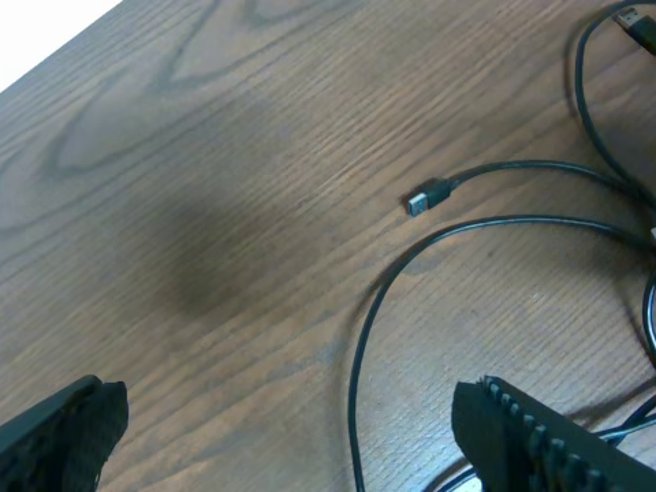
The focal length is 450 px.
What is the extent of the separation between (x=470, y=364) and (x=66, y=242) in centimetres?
28.9

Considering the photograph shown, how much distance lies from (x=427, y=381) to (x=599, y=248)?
13.6 cm

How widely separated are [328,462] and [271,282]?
11.5cm

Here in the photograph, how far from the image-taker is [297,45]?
347mm

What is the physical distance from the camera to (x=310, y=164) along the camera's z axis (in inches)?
12.46

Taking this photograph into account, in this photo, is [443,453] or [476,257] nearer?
[443,453]

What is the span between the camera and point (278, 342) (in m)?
0.282

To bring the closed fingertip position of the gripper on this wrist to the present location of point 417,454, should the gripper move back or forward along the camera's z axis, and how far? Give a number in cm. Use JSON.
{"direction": "forward", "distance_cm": 16.5}

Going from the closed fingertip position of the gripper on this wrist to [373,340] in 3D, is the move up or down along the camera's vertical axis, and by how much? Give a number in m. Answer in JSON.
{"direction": "down", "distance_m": 0.025}

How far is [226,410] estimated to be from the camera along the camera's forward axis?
0.271 metres

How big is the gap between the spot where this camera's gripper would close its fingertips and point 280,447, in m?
0.191

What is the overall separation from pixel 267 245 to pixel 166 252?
0.072 metres

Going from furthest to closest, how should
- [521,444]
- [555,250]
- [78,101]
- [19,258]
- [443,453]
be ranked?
[78,101] → [19,258] → [555,250] → [443,453] → [521,444]

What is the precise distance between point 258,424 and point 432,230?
165 mm

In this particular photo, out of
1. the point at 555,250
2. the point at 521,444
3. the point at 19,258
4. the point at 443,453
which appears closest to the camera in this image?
the point at 521,444

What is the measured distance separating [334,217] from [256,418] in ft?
0.454

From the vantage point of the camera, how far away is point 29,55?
0.350 meters

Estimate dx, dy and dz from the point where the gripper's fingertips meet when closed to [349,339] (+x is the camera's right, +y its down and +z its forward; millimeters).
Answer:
(21, 25, 185)

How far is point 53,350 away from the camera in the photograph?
0.946 feet

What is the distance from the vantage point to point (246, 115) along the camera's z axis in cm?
33.2

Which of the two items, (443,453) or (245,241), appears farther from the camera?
(245,241)

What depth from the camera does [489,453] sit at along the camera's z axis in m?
0.095

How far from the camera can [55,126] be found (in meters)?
0.341

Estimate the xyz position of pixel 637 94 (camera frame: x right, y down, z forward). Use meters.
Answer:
(0.209, -0.102, 0.316)

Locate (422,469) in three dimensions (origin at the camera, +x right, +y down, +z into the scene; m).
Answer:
(0.053, 0.127, 0.257)

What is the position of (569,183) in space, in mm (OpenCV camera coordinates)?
(156, -40, 301)

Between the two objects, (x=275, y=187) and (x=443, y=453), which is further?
(x=275, y=187)
